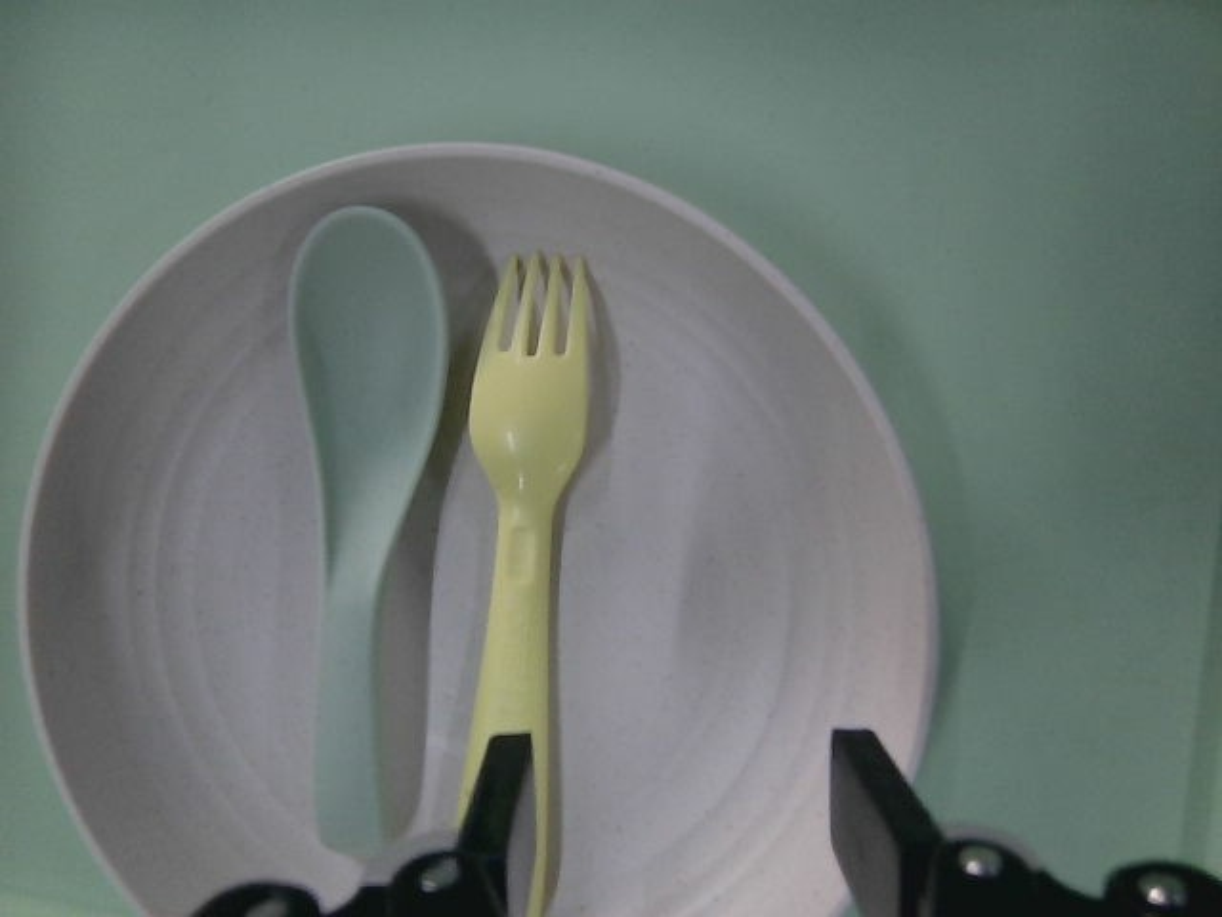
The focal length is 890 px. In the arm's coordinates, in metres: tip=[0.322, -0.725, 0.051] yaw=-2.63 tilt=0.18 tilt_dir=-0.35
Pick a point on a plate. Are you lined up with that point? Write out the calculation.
Plate: at (764, 572)
Going straight down, the gripper lands at: (691, 715)
Error right in the image ≈ 0.017 m
Error up in the image ≈ 0.033 m
Image right, in the arm's axes = (cos(yaw), sin(yaw)) = (cos(-2.63), sin(-2.63)) = (-0.872, -0.490)
Image up, in the arm's axes = (-sin(yaw), cos(yaw)) = (0.490, -0.872)
Move = error right × image right + error up × image up = 0.017 × (-0.872, -0.490) + 0.033 × (0.490, -0.872) = (0.001, -0.037) m
New position = tip + move = (0.322, -0.725) + (0.001, -0.037) = (0.323, -0.762) m
Distance to move = √(0.001² + (-0.037)²) = 0.037 m
Lined up (within 0.02 m)? 0.037 ≥ 0.02, so no
